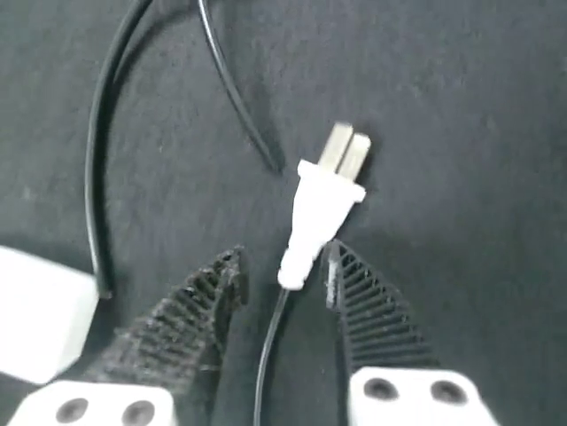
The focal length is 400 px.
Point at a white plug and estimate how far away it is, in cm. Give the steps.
Pixel: (328, 193)
Endpoints: (293, 202), (349, 212)
Size in pixels = √((349 − 293)² + (212 − 202)²) = 57 px
True size ≈ 1.9 cm
Distance from the camera = focal length × true size ÷ size in pixels = 400 × 1.9 ÷ 57 = 13.3 cm
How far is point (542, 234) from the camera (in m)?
0.141
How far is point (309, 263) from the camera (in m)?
0.137
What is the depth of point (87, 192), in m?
0.141
